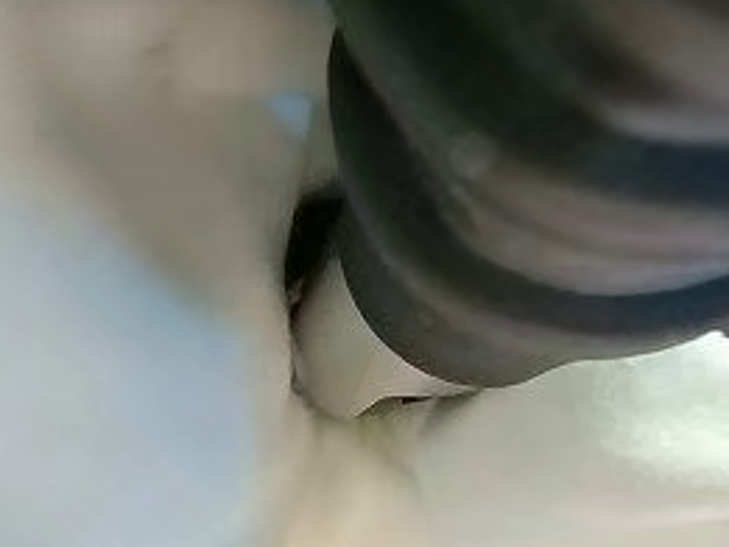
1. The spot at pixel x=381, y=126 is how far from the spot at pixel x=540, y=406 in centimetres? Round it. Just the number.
3
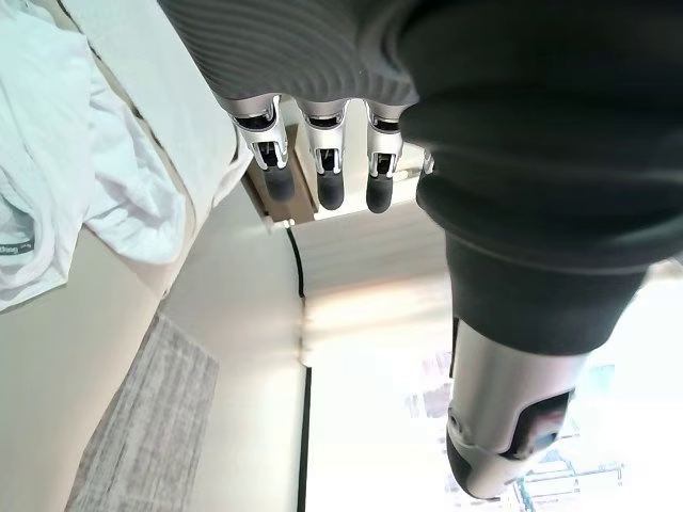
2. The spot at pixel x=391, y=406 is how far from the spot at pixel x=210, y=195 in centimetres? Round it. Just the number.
187
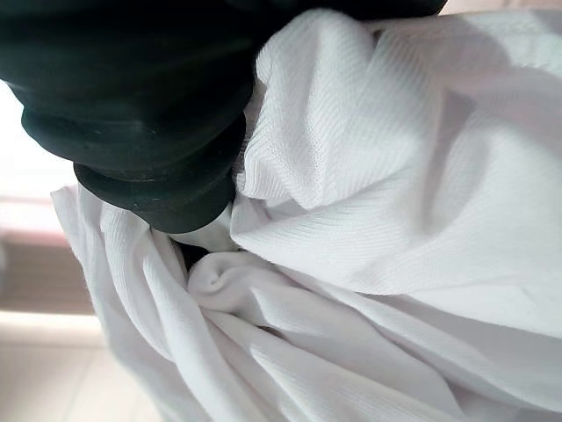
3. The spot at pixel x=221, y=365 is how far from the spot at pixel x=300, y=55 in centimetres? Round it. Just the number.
8
